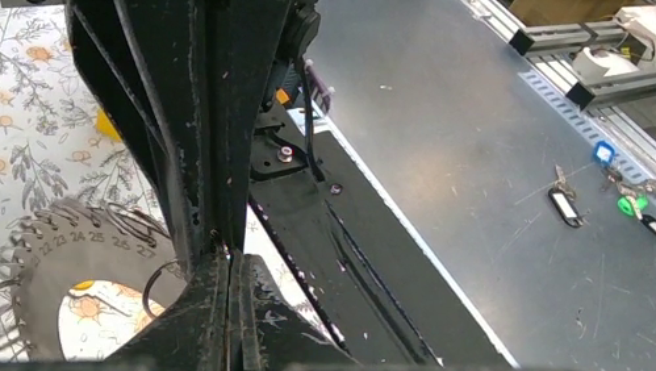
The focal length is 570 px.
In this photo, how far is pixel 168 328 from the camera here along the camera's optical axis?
0.088 m

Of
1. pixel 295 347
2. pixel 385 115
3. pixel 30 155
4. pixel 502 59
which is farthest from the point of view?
pixel 502 59

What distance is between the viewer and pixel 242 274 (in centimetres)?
12.1

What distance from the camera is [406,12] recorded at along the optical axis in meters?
0.789

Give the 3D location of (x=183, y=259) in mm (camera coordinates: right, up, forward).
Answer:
(-40, -20, 151)

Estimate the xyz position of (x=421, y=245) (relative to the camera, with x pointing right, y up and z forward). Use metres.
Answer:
(0.078, -0.052, 0.504)

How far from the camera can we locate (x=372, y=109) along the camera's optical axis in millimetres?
612

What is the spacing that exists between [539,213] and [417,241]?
0.163 meters

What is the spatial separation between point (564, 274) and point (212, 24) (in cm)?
50.6

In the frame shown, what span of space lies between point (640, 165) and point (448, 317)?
0.420 meters

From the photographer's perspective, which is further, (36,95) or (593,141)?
(593,141)

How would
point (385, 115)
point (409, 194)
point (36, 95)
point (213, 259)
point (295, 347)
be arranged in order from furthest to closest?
point (385, 115) > point (409, 194) > point (36, 95) > point (213, 259) > point (295, 347)

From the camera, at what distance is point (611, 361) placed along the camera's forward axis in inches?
19.72

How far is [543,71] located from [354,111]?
354mm

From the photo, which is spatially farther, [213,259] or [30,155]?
[30,155]

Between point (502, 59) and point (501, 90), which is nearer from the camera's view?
point (501, 90)

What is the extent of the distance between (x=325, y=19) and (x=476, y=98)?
20.5cm

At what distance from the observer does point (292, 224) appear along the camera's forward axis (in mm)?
463

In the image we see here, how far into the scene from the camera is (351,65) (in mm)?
654

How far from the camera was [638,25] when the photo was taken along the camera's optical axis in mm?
950

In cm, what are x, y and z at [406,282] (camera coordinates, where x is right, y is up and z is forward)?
(6.2, -7.8, 46.8)

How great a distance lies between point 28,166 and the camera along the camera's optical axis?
1.315 ft

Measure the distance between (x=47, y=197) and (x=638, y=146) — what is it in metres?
0.706
